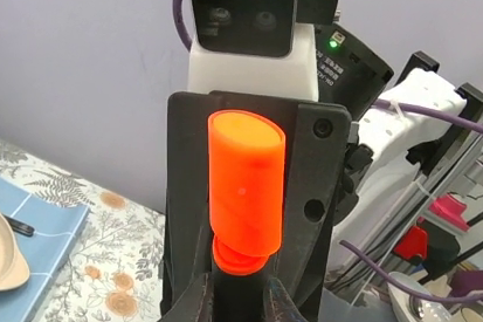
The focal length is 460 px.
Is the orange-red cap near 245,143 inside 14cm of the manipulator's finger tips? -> yes
